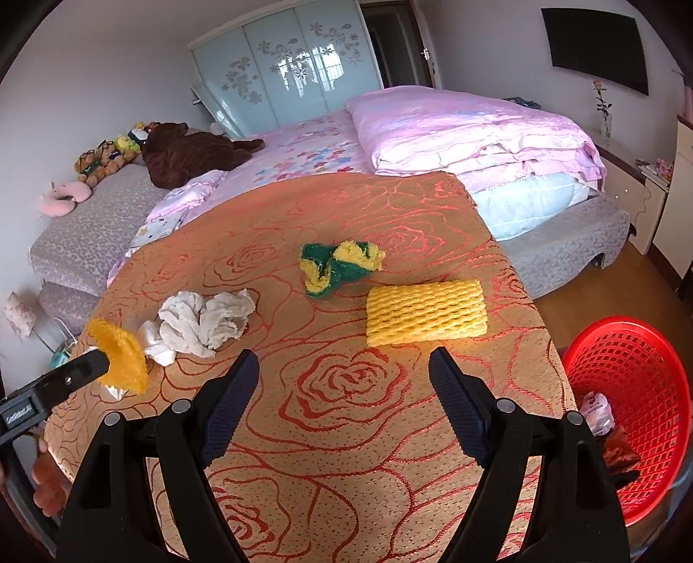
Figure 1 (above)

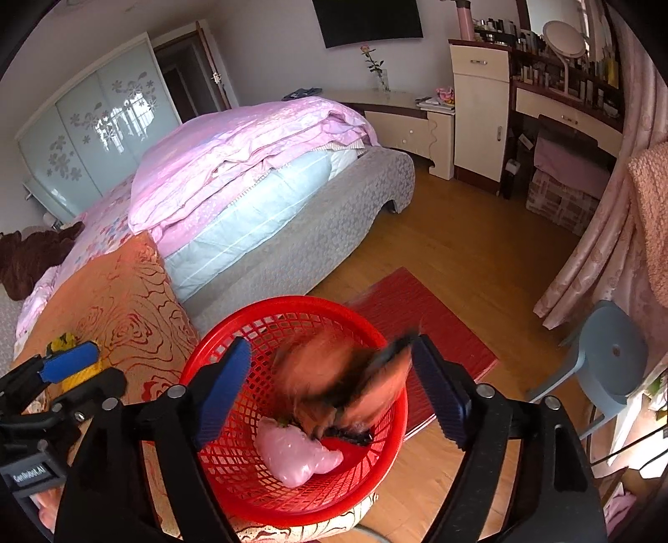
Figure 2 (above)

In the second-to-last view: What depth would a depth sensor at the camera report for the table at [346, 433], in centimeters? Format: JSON {"result_cm": 13.6}
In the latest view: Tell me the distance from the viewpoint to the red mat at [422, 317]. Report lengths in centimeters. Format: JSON {"result_cm": 40.4}
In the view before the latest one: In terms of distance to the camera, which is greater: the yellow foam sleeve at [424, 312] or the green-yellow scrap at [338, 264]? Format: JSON {"result": "green-yellow scrap"}
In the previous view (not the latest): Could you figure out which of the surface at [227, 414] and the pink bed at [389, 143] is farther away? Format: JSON {"result": "pink bed at [389, 143]"}
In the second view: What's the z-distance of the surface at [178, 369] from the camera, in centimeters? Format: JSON {"result_cm": 24.0}
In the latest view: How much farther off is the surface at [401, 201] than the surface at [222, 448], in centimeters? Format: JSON {"result_cm": 87.2}
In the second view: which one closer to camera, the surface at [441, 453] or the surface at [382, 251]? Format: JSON {"result": "surface at [441, 453]"}
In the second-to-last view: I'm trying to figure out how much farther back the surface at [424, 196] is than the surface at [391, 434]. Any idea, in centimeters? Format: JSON {"result_cm": 16.7}
